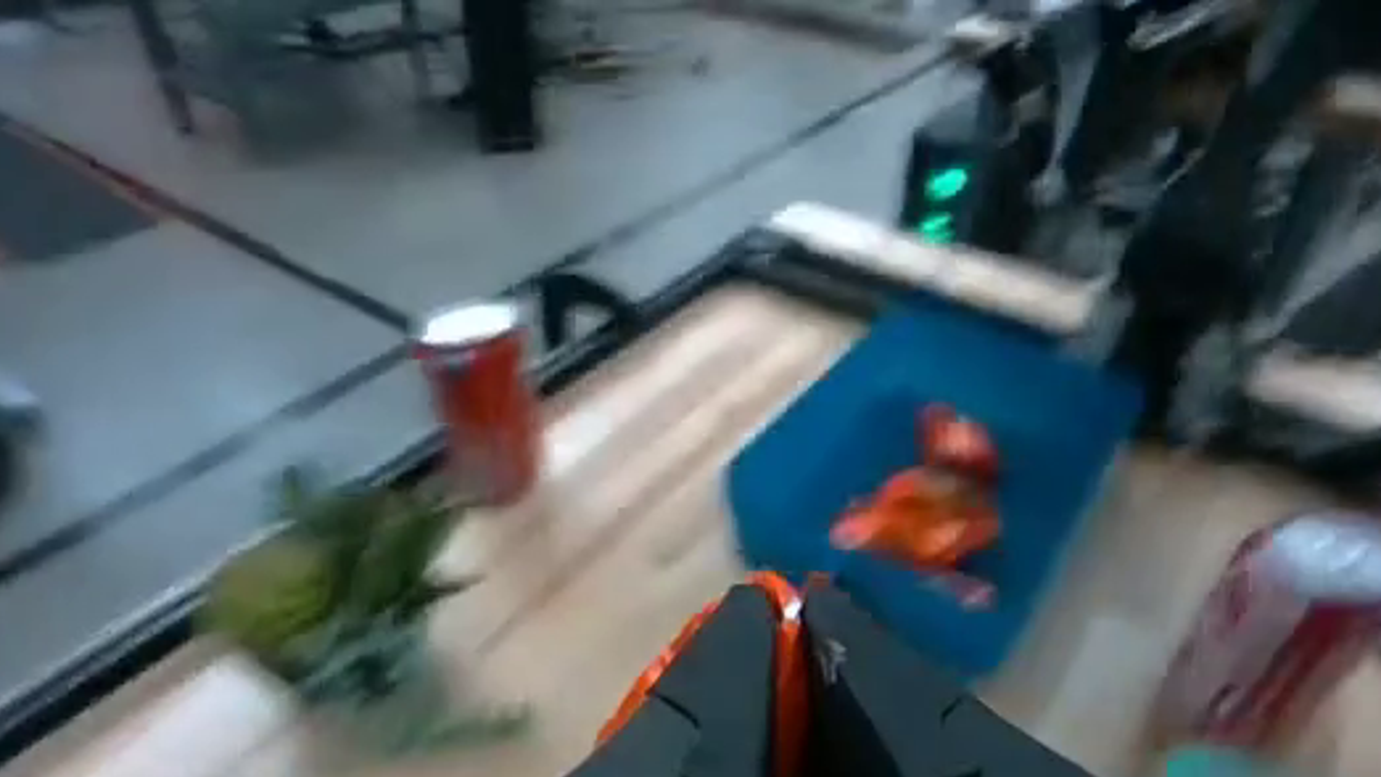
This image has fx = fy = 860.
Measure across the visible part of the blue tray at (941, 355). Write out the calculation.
Real span ≈ 19.9 cm
Edge pixels: (798, 398), (1069, 541)
Span in the image = √((1069 - 798)² + (541 - 398)²) = 306 px
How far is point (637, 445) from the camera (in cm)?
62.3
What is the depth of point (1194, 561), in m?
0.543
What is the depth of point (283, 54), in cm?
361.4
